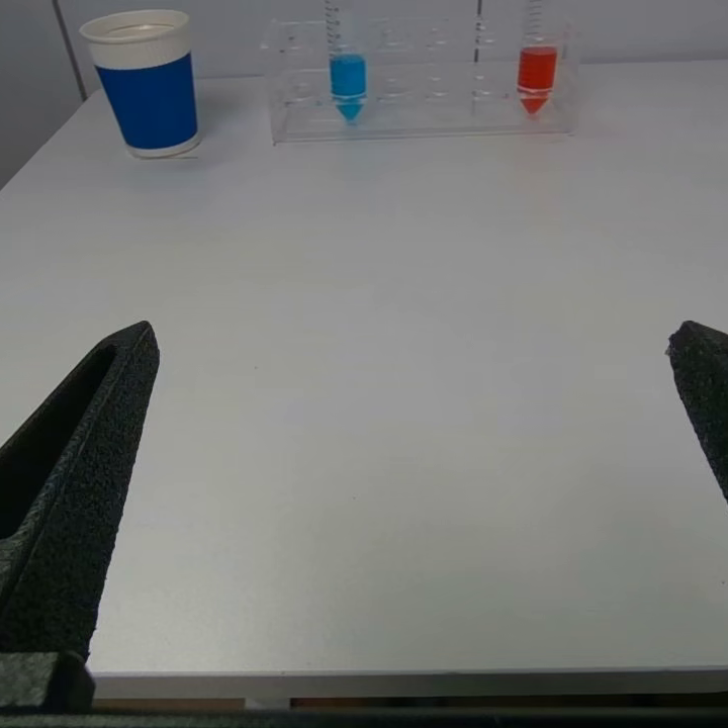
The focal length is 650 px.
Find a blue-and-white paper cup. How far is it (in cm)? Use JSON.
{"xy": [137, 38], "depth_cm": 45.9}
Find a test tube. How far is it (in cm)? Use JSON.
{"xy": [348, 69], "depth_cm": 50.7}
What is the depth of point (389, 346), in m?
0.333
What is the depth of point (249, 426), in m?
0.295
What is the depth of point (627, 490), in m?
0.259
